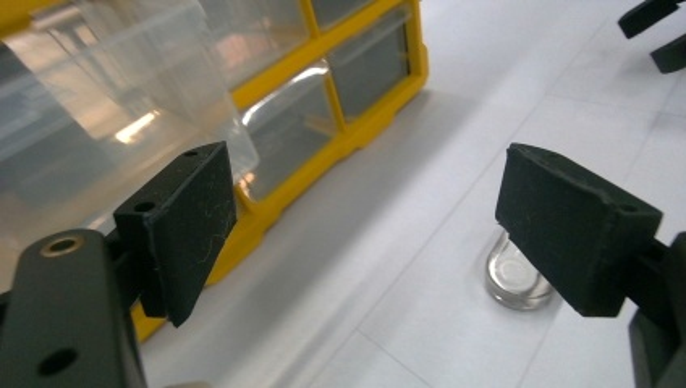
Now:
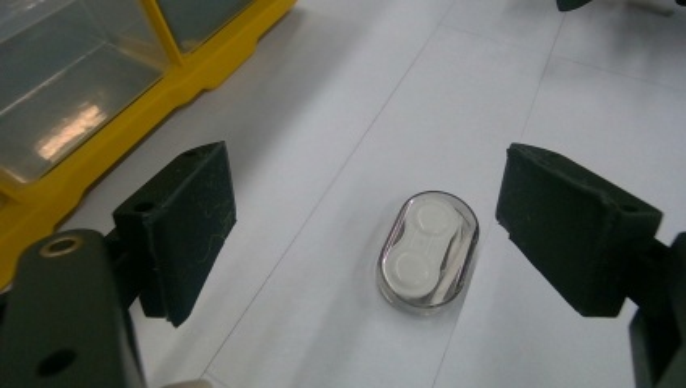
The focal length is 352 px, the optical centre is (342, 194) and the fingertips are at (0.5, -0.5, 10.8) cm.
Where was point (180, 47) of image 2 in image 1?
[345, 120]
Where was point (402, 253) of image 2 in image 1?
[506, 260]
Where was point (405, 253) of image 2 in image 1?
[509, 260]
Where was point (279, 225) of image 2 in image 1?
[408, 240]
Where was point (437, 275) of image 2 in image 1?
[534, 277]
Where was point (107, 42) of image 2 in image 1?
[298, 120]
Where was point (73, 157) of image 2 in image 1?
[278, 189]
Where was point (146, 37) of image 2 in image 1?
[324, 114]
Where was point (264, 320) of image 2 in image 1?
[398, 301]
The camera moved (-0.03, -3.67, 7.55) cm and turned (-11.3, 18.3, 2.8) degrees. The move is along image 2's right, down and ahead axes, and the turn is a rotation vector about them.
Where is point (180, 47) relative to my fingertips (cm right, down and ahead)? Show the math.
In image 1: (345, 120)
Lens distortion: small
Corrected for the turn = (345, 120) rotated by (11.3, -18.3, -2.8) degrees = (219, 39)
Disparity in x = 219 - 180 = 39 px
Pixels from centre = 219 - 342 = -123 px
Depth = (focal length * move right - pixels from centre * move ahead) / disparity = (352 * (-0.03) - (-123) * 7.55) / 39 = (-10.56 - (-928.65)) / 39 = 918.09 / 39 = 23.5 cm
Right of the camera = (x - centre x) * depth / focal length = (180 - 342) * 23.5 / 352 = -10.8 cm
Down from the camera = (y - centre y) * depth / focal length = (47 - 194) * 23.5 / 352 = -9.8 cm
Offset = (right, down, depth) - fingertips = (-10.8, -9.8, 23.5) - (0.5, -0.5, 10.8) = (-11.3, -9.3, 12.7) cm
Would the fingertips close on that exact spot? no
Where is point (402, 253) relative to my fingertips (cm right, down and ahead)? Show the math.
In image 1: (506, 260)
Lens distortion: small
Corrected for the turn = (506, 260) rotated by (11.3, -18.3, -2.8) degrees = (383, 182)
Disparity in y = 182 - 253 = -71 px
Pixels from centre = 182 - 194 = -12 px
Depth = (focal length * move down - pixels from centre * move ahead) / disparity = (352 * (-3.67) - (-12) * 7.55) / (-71) = (-1291.84 - (-90.6)) / (-71) = -1201.24 / (-71) = 16.9 cm
Right of the camera = (x - centre x) * depth / focal length = (402 - 342) * 16.9 / 352 = 2.9 cm
Down from the camera = (y - centre y) * depth / focal length = (253 - 194) * 16.9 / 352 = 2.8 cm
Offset = (right, down, depth) - fingertips = (2.9, 2.8, 16.9) - (0.5, -0.5, 10.8) = (2.4, 3.3, 6.1) cm
Would the fingertips close on that exact spot? no
